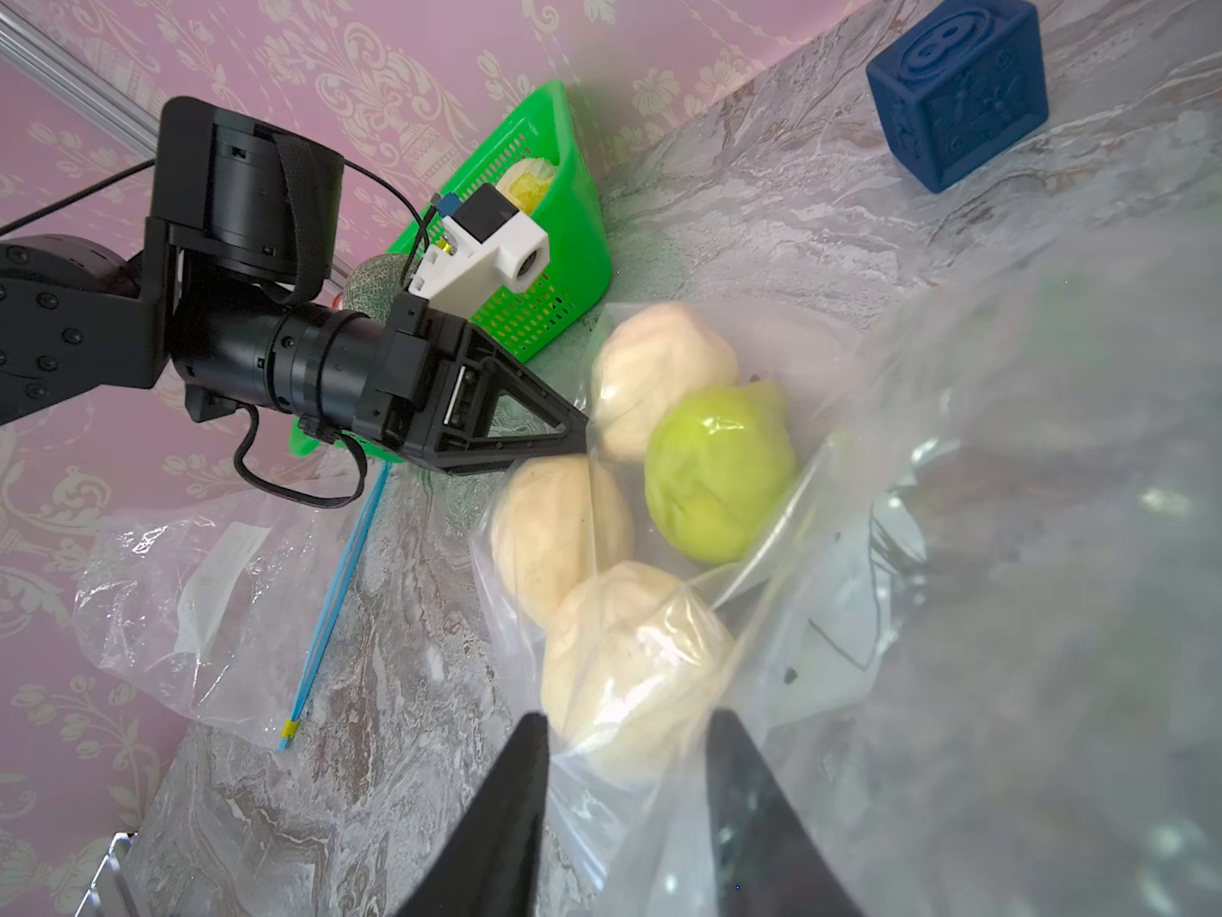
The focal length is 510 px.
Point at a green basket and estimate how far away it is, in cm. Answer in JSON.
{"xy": [527, 319], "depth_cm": 42.6}
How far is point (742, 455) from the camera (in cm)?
21.1
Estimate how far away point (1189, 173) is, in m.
0.199
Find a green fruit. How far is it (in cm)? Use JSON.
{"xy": [721, 469], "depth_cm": 21.1}
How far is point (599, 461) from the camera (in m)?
0.267
